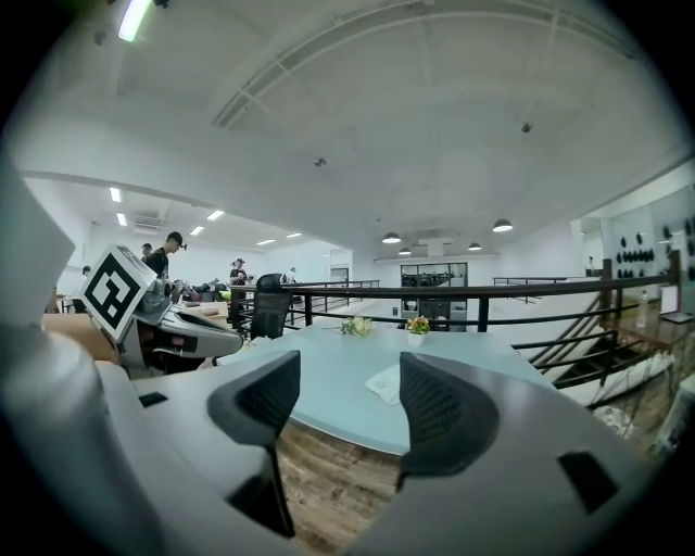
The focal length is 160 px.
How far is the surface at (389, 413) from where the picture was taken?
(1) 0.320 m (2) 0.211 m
1
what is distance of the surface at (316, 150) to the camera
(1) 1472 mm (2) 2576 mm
2
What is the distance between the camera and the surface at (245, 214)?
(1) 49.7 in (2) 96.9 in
2
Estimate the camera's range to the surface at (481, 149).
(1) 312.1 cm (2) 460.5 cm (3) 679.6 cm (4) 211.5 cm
4
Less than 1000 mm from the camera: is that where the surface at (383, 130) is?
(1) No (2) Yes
1
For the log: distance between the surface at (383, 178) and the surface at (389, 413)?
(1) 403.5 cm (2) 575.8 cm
1
